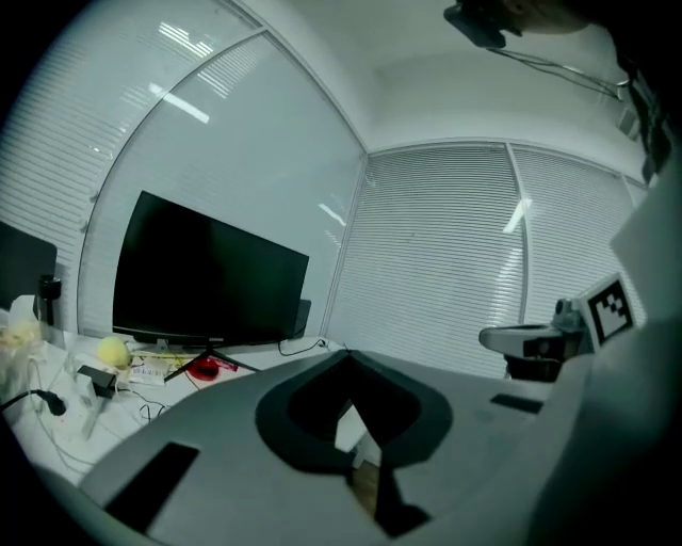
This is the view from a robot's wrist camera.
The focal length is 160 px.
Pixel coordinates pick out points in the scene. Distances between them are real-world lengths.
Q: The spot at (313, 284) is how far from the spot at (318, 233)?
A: It's about 33.0cm.
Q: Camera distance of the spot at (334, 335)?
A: It's roughly 110.5cm from the lens.
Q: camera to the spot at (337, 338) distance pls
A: 108.5cm, roughly.
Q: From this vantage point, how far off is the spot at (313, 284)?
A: It's roughly 102.8cm from the lens.
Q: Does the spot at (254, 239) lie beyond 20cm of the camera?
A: yep
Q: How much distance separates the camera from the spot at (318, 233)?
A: Depth: 99.8cm.
